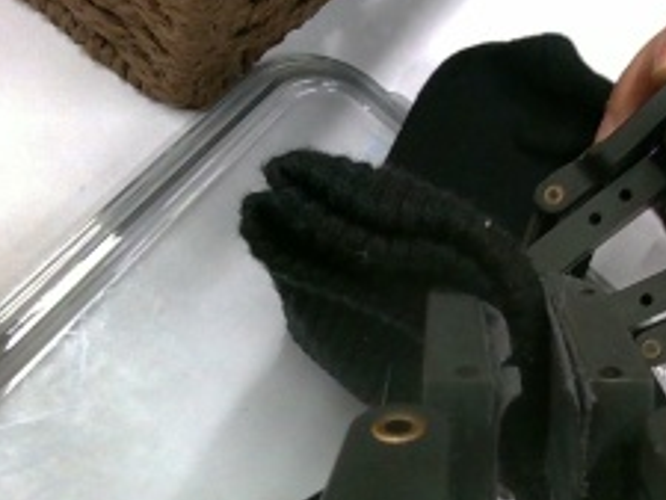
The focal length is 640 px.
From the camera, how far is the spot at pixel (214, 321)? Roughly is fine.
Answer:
Roughly 0.19 m
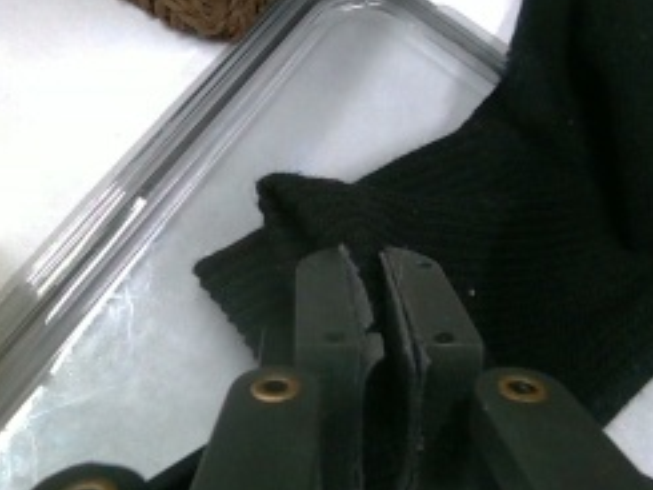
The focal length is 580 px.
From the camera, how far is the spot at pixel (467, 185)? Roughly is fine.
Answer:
Roughly 0.15 m
